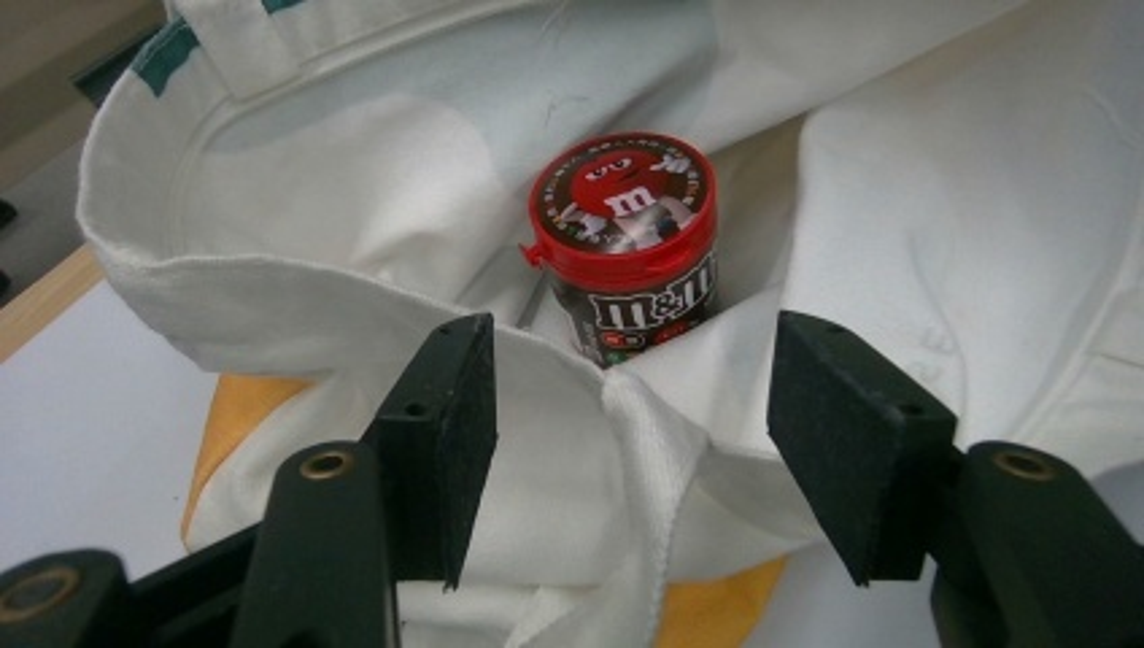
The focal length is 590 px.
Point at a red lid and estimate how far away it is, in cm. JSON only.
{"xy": [621, 201], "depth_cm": 19.2}
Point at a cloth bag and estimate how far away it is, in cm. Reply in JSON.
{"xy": [327, 133], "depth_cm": 21.6}
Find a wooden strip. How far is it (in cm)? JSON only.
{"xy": [52, 292], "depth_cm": 39.0}
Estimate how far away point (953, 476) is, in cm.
6.9
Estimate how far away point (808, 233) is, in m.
0.201
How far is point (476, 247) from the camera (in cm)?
23.3
